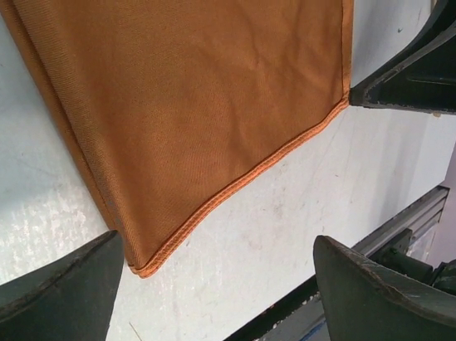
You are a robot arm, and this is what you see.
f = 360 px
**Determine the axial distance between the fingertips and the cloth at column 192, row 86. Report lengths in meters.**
0.090 meters

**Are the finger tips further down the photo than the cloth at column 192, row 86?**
yes

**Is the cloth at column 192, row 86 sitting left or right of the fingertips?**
left

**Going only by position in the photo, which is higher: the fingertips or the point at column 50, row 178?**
the point at column 50, row 178

